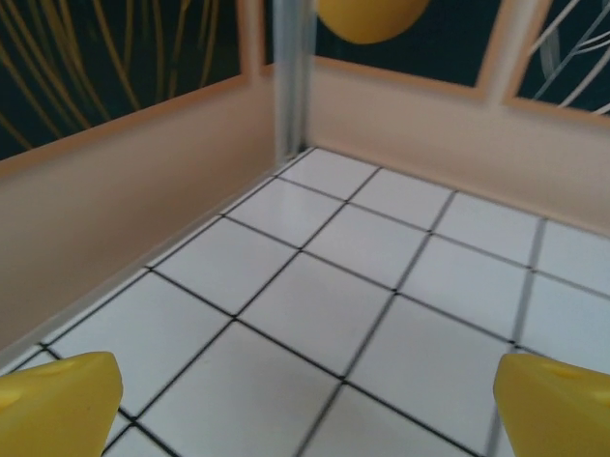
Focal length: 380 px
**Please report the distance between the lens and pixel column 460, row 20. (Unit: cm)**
The depth is 40.5 centimeters.

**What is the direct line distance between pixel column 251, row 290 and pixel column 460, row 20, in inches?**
It comes to 13.9 inches.

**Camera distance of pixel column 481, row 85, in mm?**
Somewhere near 423 millimeters.

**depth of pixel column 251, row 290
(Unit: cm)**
Depth: 33.1 centimeters.

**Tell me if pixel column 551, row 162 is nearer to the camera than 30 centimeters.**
No

